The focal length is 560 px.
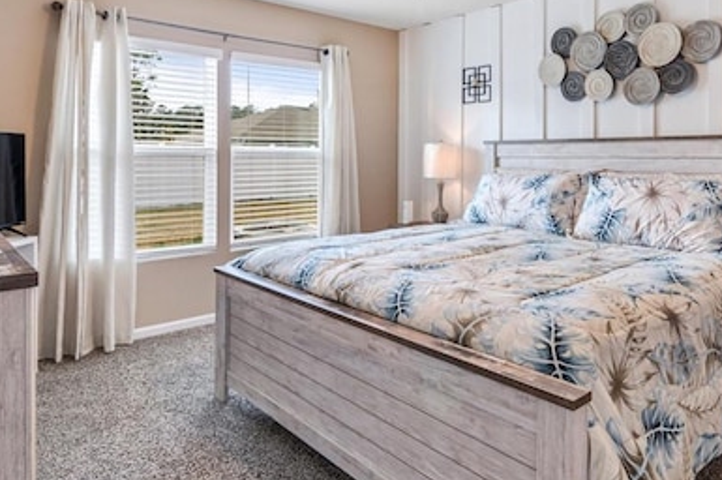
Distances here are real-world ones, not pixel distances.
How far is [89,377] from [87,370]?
13 cm

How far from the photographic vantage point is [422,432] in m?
1.80

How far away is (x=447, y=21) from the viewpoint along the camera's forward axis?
4707 millimetres

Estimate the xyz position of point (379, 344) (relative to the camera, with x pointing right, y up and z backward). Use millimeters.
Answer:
(71, -350, -1933)

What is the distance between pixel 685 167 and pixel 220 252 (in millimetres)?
3277

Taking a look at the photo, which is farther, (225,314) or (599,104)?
(599,104)

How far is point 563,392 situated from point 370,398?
819mm

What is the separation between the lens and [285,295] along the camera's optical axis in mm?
2418

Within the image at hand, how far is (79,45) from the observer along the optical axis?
3.57 metres

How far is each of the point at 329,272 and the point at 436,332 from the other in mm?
687

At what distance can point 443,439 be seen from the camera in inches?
68.1

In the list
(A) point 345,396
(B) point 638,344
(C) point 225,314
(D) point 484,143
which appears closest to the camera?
(B) point 638,344

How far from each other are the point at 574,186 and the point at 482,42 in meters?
1.65

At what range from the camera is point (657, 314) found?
69.9 inches

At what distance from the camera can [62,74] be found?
3529mm

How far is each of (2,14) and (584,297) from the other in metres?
3.59

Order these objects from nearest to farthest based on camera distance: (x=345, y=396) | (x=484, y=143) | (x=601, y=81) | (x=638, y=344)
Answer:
(x=638, y=344) → (x=345, y=396) → (x=601, y=81) → (x=484, y=143)

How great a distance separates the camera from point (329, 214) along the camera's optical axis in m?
4.80

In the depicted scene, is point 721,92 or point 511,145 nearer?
point 721,92

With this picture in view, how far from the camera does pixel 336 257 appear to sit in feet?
8.19

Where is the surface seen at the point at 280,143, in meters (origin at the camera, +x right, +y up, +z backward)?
(-0.64, 0.80, -4.63)

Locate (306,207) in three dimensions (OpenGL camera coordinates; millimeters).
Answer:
(-445, 289, -4841)

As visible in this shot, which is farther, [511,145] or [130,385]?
[511,145]
